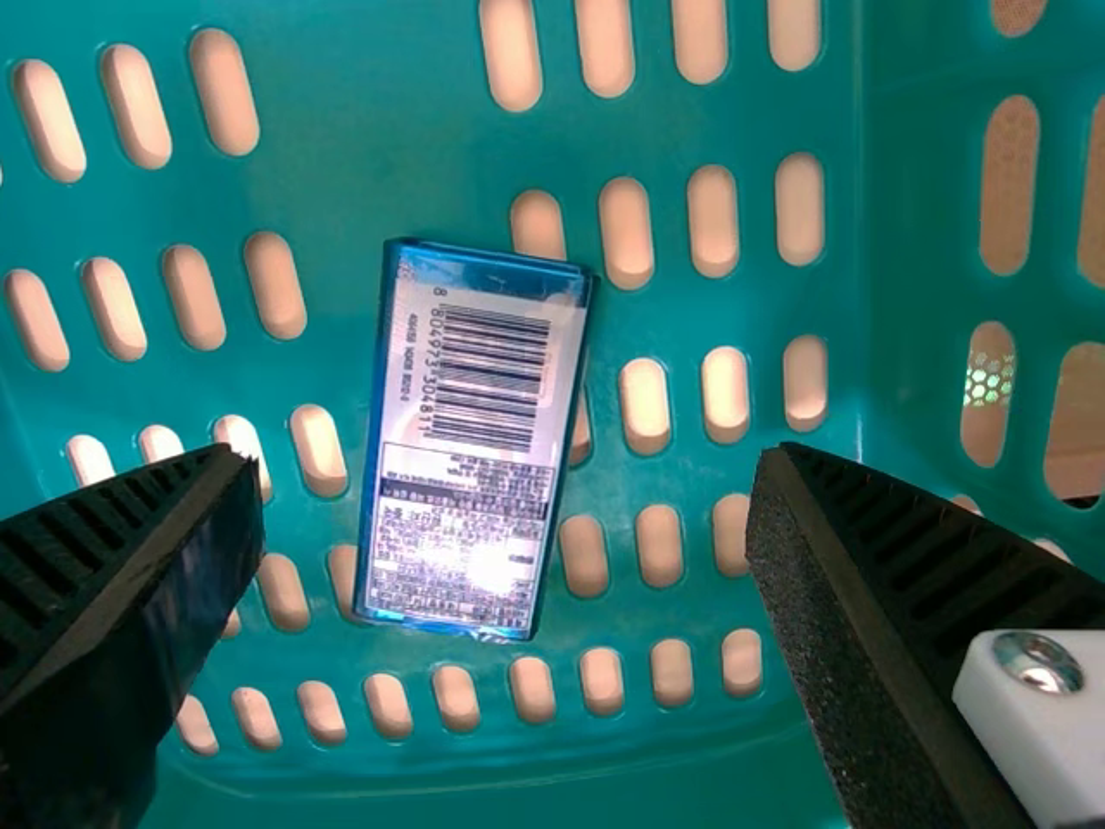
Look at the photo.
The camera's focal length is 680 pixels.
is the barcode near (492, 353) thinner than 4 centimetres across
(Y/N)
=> Y
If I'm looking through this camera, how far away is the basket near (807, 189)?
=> That's 13.6 centimetres.
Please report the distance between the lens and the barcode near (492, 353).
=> 13.1 centimetres.
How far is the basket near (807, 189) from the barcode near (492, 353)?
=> That's roughly 7.2 centimetres.
